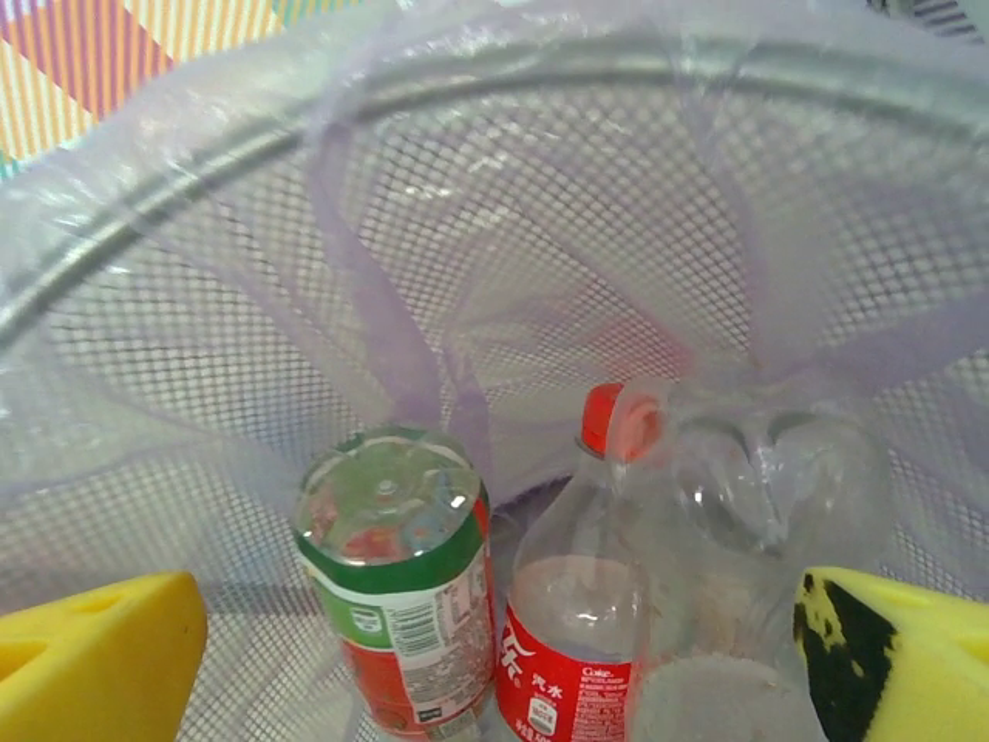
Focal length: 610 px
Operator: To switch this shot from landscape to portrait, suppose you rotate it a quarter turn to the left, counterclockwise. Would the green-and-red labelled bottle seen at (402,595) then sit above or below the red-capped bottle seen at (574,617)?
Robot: below
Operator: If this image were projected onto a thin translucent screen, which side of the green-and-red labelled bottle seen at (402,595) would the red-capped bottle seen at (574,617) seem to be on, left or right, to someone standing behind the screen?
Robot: left
